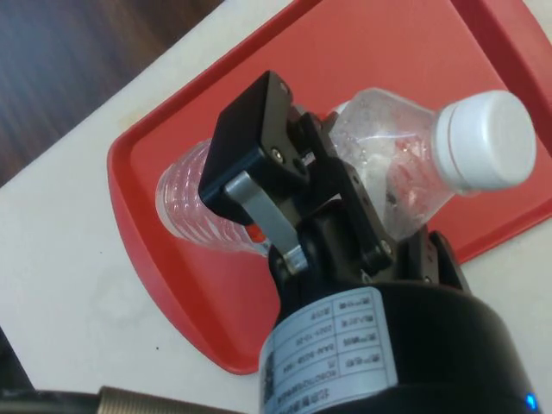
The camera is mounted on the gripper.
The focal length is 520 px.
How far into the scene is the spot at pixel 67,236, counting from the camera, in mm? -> 553 mm
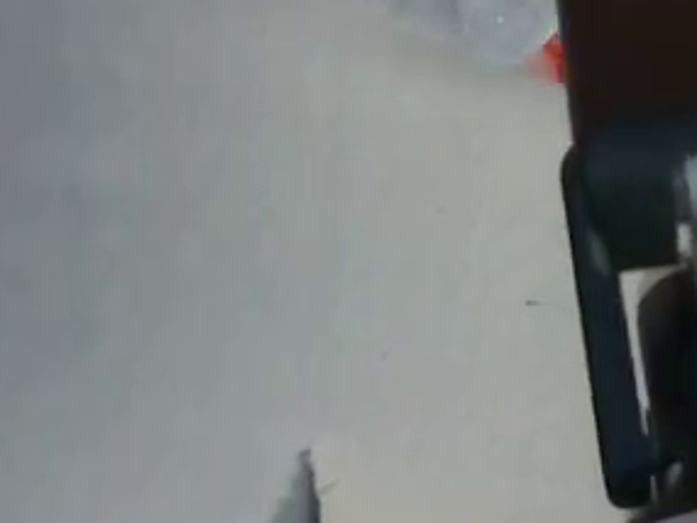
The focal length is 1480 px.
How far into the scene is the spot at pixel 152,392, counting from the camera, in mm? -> 520 mm
